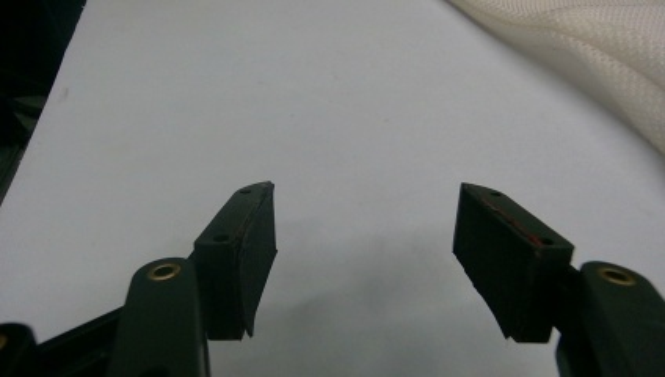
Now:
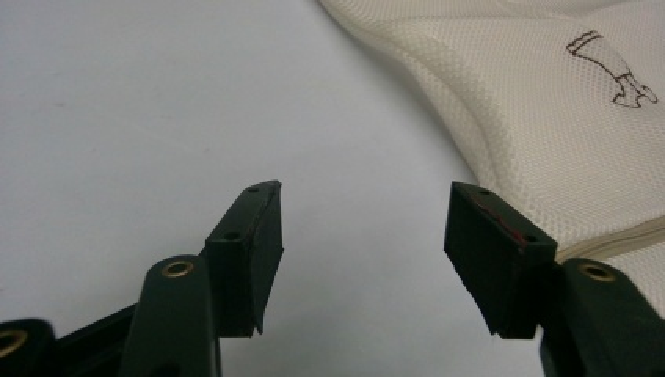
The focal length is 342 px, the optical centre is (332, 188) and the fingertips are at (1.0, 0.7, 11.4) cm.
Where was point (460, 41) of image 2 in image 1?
[636, 21]
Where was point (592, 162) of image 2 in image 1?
out of view
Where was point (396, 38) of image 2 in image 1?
[559, 25]
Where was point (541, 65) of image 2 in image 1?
out of view
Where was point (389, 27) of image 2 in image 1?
[550, 16]
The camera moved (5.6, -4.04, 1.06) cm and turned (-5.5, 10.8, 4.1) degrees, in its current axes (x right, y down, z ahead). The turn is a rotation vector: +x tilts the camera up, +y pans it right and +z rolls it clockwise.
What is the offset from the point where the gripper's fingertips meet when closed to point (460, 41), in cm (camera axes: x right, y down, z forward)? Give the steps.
In image 1: (636, 21)
Lens distortion: small
Without the rotation = (636, 21) rotated by (5.5, -10.8, -4.1) degrees = (536, -14)
Shift in x = 536 − 460 = 76 px
Pixels from centre = 536 − 332 = 204 px
Depth = (focal length × move right − pixels from centre × move ahead) ÷ shift = (342 × 5.6 − 204 × 1.06) ÷ 76 = (1915.2 − 216.24) ÷ 76 = 1698.96 ÷ 76 = 22.4 cm
Right of the camera = (x − centre x) × depth ÷ focal length = (460 − 332) × 22.4 ÷ 342 = 8.4 cm
Down from the camera = (y − centre y) × depth ÷ focal length = (41 − 188) × 22.4 ÷ 342 = -9.6 cm
Offset = (right, down, depth) − fingertips = (8.4, -9.6, 22.4) − (1.0, 0.7, 11.4) = (7.4, -10.3, 11.0) cm
Between the fingers? no
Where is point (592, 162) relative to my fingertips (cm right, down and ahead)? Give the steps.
In image 1: out of view, so can't triangulate
Estimated depth ≈ 21.1 cm
Right of the camera ≈ 16.2 cm
Down from the camera ≈ -1.6 cm
Offset = (right, down, depth) − fingertips = (16.2, -1.6, 21.1) − (1.0, 0.7, 11.4) = (15.2, -2.3, 9.7) cm
Between the fingers? no
